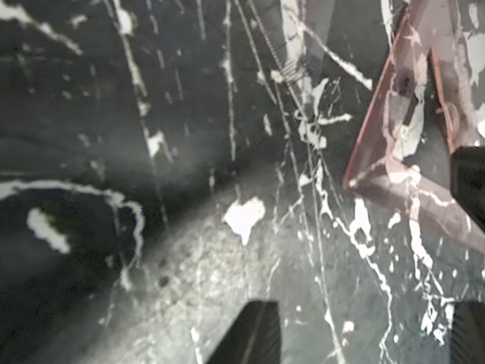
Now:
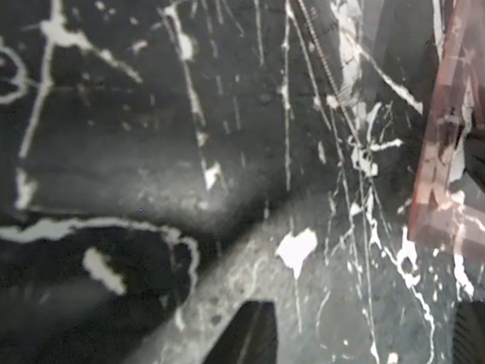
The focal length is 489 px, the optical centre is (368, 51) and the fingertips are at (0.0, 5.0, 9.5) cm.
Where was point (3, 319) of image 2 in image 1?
out of view
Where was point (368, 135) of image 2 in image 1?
[315, 110]
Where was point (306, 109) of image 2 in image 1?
[250, 83]
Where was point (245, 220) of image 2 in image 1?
[190, 187]
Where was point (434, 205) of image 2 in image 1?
[386, 178]
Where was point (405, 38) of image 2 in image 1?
[352, 17]
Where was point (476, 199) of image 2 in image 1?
[432, 175]
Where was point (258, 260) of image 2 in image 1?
[205, 226]
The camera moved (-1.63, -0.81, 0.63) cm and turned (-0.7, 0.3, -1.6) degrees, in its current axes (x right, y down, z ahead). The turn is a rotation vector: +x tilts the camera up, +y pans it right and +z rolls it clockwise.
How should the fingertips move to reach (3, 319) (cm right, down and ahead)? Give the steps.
In image 1: out of view, so can't triangulate
Depth ~ 8.3 cm
Right of the camera ~ -6.2 cm
Down from the camera ~ 4.3 cm
From the fingertips = (right, down, depth) - fingertips = (-6.2, 4.3, 8.3) - (0.0, 5.0, 9.5) = (-6.2, -0.7, -1.2) cm
Would the fingertips close on that exact spot? no
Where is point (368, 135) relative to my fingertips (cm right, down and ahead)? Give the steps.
In image 1: (315, 110)
Lens distortion: small
Without the rotation = (315, 110) rotated by (0.7, -0.3, 1.6) degrees = (311, 102)
Parallax in x = 311 - 368 = -57 px
Pixels from centre = 311 - 368 = -57 px
Depth = (focal length * move right - pixels from centre * move ahead) / parallax = (489 * (-1.63) - (-57) * 0.63) / (-57) = (-797.07 - (-35.91)) / (-57) = -761.16 / (-57) = 13.4 cm
Right of the camera = (x - centre x) * depth / focal length = (368 - 368) * 13.4 / 489 = 0.0 cm
Down from the camera = (y - centre y) * depth / focal length = (135 - 51) * 13.4 / 489 = 2.3 cm
From the fingertips = (right, down, depth) - fingertips = (0.0, 2.3, 13.4) - (0.0, 5.0, 9.5) = (0.0, -2.7, 3.9) cm
Would the fingertips close on that exact spot? no
